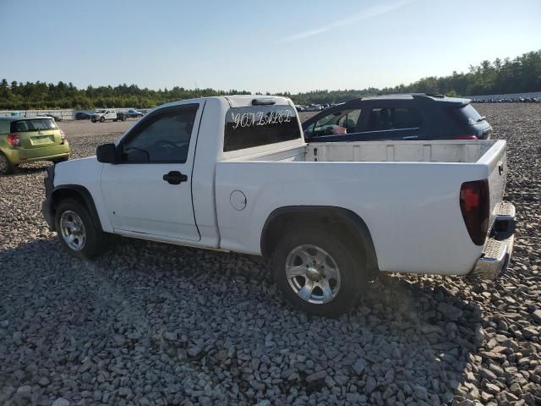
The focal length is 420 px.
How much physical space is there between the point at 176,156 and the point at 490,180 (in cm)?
278

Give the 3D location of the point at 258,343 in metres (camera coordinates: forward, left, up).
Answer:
(3.24, 0.09, -1.08)

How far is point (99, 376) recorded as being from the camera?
115 inches

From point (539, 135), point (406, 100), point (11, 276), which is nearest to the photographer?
point (11, 276)

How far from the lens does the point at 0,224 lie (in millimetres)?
6805

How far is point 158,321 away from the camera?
3.61m

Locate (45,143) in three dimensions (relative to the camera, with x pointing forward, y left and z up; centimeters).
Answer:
(1159, 620, 164)

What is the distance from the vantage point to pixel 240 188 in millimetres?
3639

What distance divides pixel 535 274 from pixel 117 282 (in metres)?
4.27

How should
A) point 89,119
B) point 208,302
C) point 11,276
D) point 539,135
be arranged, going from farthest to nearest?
point 89,119
point 539,135
point 11,276
point 208,302

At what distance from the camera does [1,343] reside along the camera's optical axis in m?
3.39

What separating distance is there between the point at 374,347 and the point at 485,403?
796 millimetres

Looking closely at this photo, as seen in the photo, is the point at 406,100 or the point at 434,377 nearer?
the point at 434,377

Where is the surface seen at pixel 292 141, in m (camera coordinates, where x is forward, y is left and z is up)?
(5.16, -0.27, 0.75)

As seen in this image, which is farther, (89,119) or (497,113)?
(89,119)

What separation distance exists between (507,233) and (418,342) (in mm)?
1198

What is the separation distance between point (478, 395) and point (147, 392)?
2116mm

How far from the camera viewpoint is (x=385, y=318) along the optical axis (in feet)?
11.6

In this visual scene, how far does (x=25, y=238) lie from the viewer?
6.02 metres

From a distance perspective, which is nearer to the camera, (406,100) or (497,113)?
(406,100)

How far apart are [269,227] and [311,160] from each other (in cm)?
192

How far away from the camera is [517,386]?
2.69m

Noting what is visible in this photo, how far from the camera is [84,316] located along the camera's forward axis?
12.3 feet
